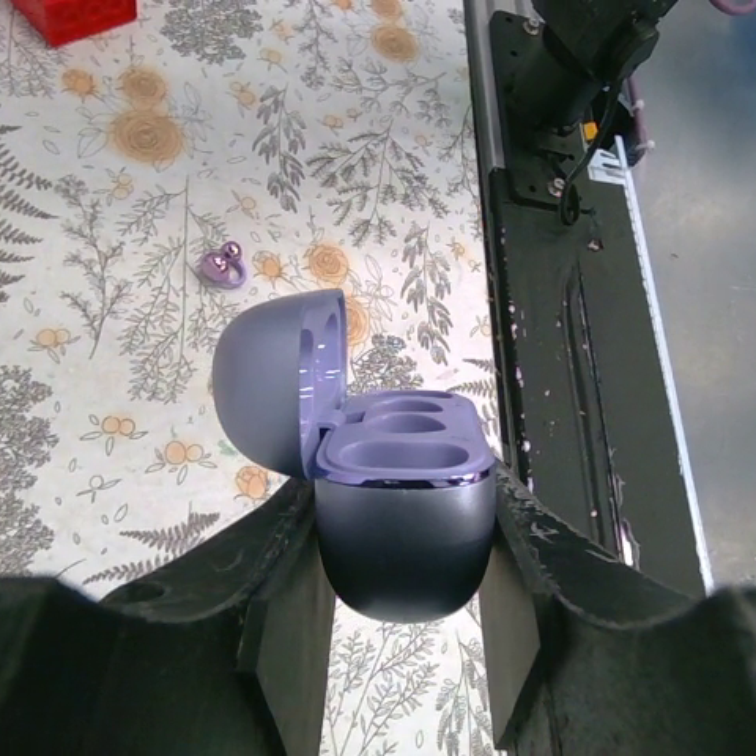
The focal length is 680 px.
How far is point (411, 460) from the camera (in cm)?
9.8
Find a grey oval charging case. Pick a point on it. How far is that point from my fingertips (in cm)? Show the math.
Where the fingertips would meet: pixel (407, 470), depth ≈ 14.9 cm
Grey oval charging case: pixel (388, 448), depth ≈ 9.9 cm
Forward = object depth - fingertip depth = 9.9 - 14.9 = -5.0 cm
Right of the fingertips ≈ -0.2 cm
Down from the fingertips ≈ -1.0 cm
Total distance = √(forward² + right² + down²) = √((-5.0)² + (-0.2)² + (-1.0)²) = 5.1 cm
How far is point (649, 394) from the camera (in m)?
0.487
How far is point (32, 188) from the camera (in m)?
0.397
